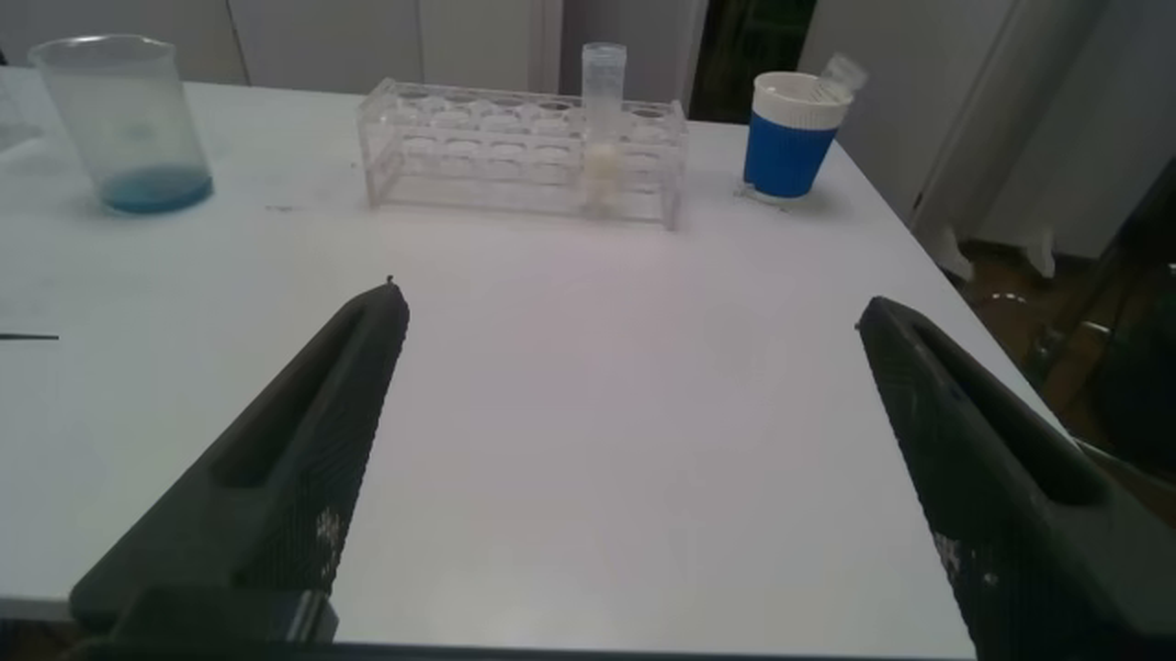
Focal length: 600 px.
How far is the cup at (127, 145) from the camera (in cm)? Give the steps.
True size ~ 11.9 cm
Edges: (97, 37), (147, 212)
Size in the image = sqrt((147 - 97)**2 + (212 - 37)**2) = 182 px
Distance from the camera = focal length * true size / size in the image = 600 * 11.9 / 182 = 39.2 cm
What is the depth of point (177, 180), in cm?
42.8
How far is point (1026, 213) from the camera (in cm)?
174.1
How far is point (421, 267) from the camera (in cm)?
39.8
